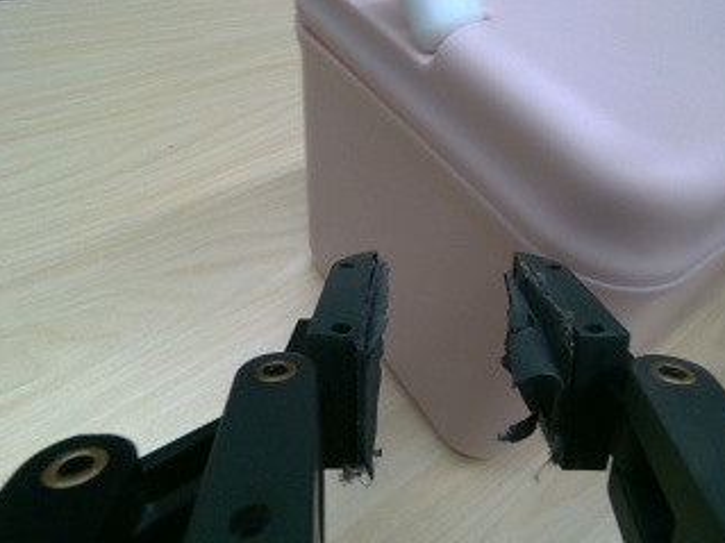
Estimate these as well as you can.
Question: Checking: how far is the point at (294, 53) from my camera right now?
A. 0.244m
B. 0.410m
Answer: B.

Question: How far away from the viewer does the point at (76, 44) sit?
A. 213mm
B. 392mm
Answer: B.

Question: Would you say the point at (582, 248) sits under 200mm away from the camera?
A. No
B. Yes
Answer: B.

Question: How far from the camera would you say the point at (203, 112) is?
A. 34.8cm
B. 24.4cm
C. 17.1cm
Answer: A.

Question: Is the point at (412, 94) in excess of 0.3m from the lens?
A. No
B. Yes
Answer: A.

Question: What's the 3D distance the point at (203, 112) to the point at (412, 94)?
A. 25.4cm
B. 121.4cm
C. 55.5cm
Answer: A.

